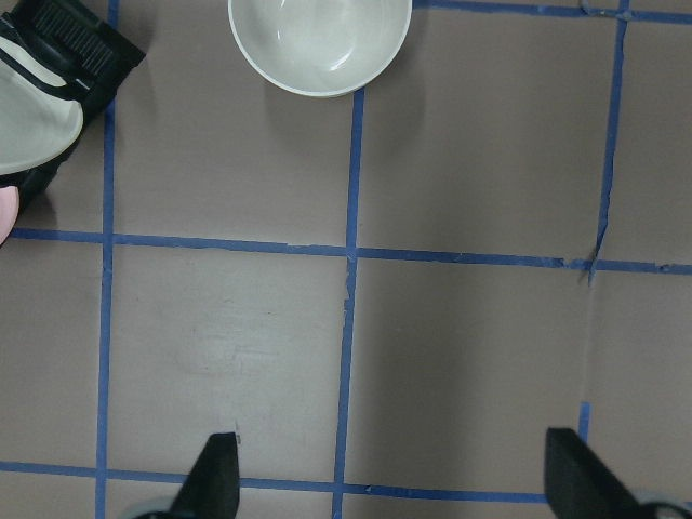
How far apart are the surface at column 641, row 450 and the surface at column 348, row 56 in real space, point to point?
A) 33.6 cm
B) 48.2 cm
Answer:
B
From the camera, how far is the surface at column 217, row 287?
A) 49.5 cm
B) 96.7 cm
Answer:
A
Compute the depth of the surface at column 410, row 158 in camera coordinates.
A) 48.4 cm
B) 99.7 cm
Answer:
A
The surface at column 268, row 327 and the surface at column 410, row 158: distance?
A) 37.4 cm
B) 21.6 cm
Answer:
B
